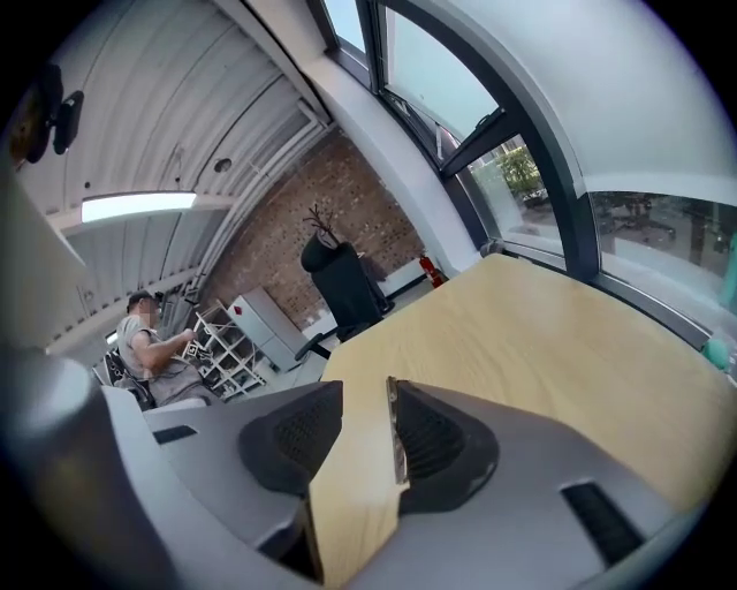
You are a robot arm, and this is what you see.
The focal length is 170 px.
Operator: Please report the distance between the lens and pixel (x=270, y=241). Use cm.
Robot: 257.7 cm
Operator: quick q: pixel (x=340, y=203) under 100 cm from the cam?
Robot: no
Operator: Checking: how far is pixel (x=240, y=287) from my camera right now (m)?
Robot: 2.937 m
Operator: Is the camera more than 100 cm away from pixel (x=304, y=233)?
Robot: yes
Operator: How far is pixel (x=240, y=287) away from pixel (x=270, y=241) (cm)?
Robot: 119.5 cm
